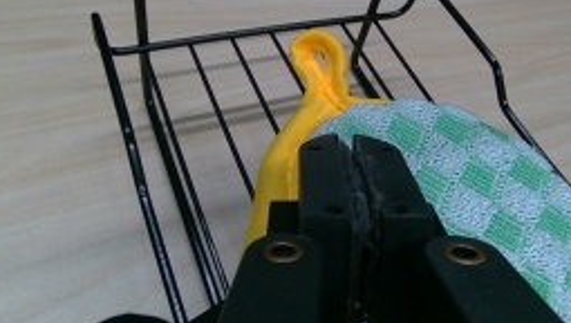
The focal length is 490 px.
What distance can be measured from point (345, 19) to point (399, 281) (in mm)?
167

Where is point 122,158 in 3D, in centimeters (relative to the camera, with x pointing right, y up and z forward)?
(-6.7, 0.1, 20.1)

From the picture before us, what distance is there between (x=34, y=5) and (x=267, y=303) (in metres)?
0.24

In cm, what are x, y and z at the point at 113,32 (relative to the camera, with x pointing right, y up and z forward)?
(-8.5, 6.3, 24.1)

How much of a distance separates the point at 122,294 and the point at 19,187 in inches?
2.34

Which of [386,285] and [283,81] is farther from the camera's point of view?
[283,81]

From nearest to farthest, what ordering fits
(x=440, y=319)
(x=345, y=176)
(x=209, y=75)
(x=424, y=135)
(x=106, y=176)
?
(x=440, y=319) < (x=345, y=176) < (x=424, y=135) < (x=106, y=176) < (x=209, y=75)

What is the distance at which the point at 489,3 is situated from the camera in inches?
12.27

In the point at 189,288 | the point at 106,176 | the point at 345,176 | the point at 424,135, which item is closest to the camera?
the point at 345,176

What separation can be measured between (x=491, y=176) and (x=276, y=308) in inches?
3.84

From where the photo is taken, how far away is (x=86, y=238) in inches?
7.08

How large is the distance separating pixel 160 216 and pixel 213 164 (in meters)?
0.03

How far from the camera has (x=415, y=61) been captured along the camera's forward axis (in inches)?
10.45

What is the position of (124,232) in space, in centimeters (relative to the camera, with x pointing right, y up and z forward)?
(-6.0, -2.6, 18.3)

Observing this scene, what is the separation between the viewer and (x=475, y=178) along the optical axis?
137mm

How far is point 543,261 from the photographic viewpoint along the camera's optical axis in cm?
12.1

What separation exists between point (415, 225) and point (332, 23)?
0.533ft

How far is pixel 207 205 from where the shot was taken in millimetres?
196

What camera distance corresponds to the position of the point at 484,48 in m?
0.19

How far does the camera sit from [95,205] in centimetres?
18.8

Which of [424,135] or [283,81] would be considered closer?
[424,135]

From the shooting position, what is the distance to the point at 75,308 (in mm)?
166

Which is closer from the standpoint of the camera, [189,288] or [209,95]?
[189,288]
